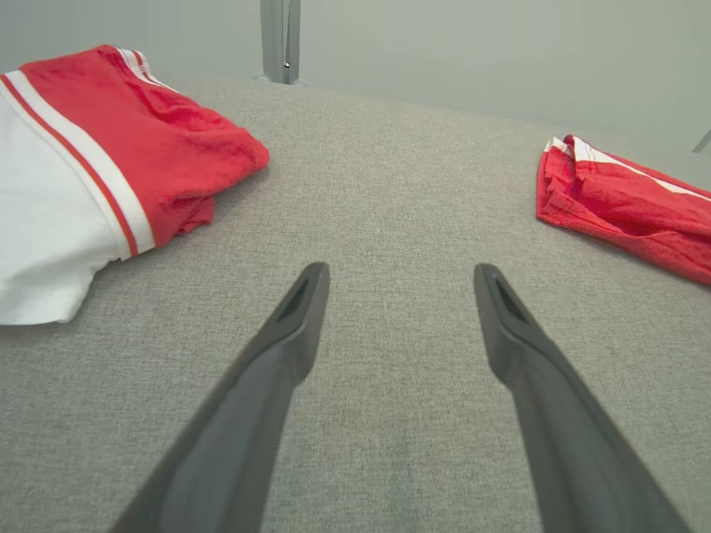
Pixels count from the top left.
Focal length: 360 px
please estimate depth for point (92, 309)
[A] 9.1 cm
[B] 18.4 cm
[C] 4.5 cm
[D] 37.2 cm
B
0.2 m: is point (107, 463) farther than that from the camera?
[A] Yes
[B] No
B
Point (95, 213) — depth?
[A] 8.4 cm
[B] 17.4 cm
B
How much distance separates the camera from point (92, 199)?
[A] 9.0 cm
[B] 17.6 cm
B
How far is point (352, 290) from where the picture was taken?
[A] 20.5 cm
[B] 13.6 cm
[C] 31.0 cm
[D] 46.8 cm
A
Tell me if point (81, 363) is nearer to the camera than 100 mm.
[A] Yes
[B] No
B
